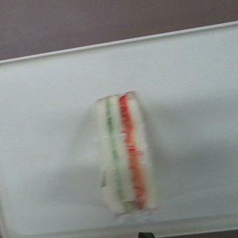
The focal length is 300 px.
Operator: Pick the nearer of the sandwich at [126, 153] and the surface at [186, 210].
Robot: The sandwich at [126, 153], I think.
Operator: Need depth of the surface at [74, 222] from the camera.
Robot: Somewhere near 40.9 cm.
Operator: Depth reading at the tray at [33, 128]?
Robot: About 38.0 cm from the camera.
Operator: Less than 20 cm from the camera: is that where the surface at [173, 104] is? Write 1 for yes and 0 for no.
Robot: 0
Operator: What distance is the surface at [137, 109] from the camera at?
Robot: 36.7 cm or so.
Operator: Along the viewing direction, how far away is the surface at [179, 34]?
Robot: The surface at [179, 34] sits about 37.2 cm away.
Operator: Camera-to-surface at [162, 141] range?
Robot: I'd estimate 39.6 cm.
